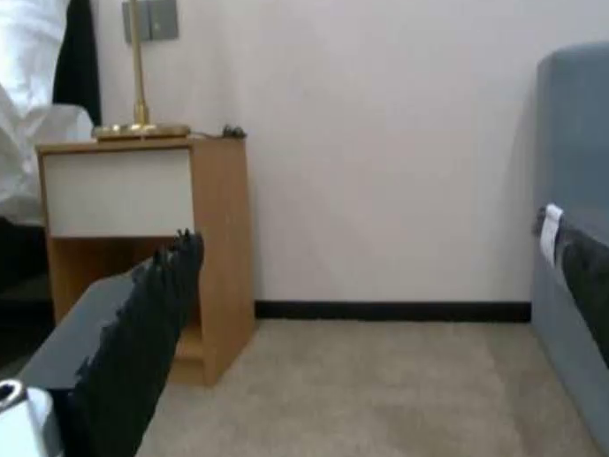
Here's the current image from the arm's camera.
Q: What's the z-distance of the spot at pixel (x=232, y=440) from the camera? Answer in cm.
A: Close to 85.2 centimetres.
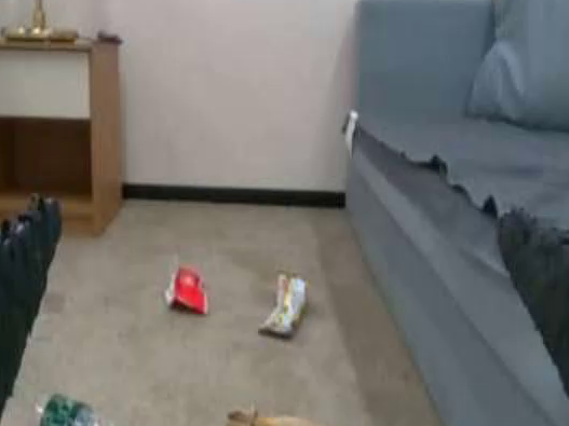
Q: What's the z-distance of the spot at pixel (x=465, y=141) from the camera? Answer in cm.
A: Close to 118.4 centimetres.
